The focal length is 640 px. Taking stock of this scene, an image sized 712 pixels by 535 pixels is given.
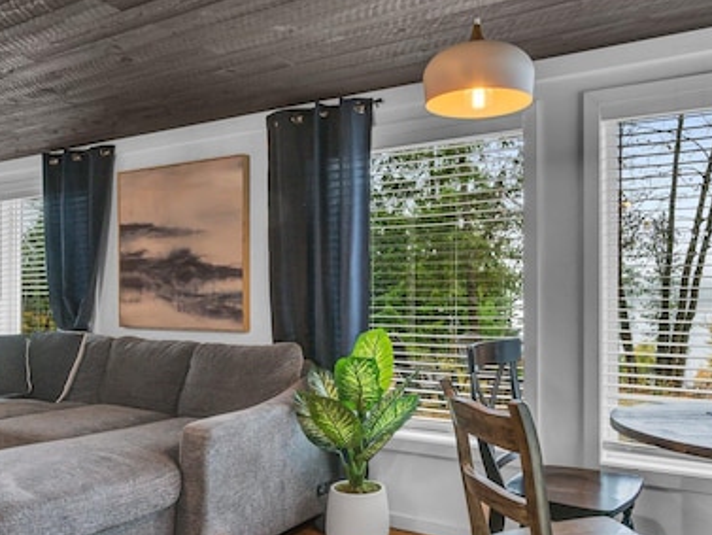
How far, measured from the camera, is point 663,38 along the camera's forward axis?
9.09ft

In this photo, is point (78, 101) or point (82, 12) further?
point (78, 101)

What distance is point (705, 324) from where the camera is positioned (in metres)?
2.67

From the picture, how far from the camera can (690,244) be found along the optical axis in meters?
2.72

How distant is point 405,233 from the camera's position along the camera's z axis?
352cm

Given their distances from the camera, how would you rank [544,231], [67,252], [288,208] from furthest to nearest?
[67,252] > [288,208] > [544,231]

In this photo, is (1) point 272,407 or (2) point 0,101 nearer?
(1) point 272,407

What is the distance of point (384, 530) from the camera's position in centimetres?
303

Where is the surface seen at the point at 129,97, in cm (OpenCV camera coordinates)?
(-126, -94, 363)

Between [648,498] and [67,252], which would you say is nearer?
[648,498]

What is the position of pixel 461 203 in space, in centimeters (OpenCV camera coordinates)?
(55, -33, 336)

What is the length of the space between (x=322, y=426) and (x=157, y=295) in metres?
1.96

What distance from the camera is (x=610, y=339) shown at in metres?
2.88

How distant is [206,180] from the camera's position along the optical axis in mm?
4178

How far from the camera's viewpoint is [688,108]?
8.88 feet

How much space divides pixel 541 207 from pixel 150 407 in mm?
2498

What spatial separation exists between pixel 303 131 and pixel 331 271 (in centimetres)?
81

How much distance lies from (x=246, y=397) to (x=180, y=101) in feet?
5.65

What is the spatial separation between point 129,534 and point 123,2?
2034 millimetres

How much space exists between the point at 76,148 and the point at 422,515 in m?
3.62

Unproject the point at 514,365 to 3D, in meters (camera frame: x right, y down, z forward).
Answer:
(0.69, 0.43, 2.76)

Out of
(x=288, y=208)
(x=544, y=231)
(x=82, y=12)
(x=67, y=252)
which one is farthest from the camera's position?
(x=67, y=252)

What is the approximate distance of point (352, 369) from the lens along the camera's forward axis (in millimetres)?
2976
